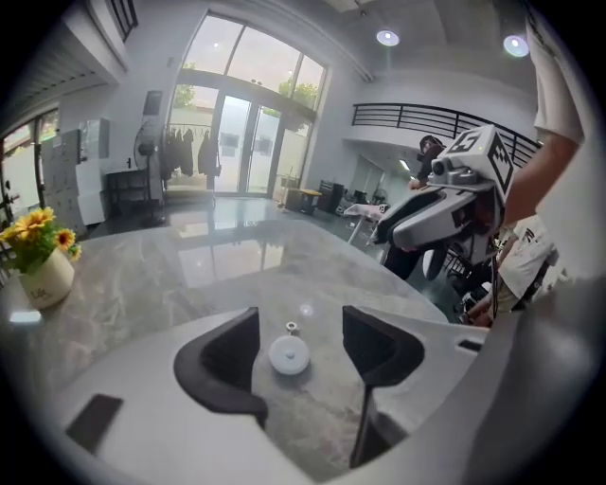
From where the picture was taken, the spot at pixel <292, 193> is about 10.9ft away.
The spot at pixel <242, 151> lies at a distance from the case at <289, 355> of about 12.6ft.
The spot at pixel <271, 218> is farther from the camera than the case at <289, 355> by 8.4ft.
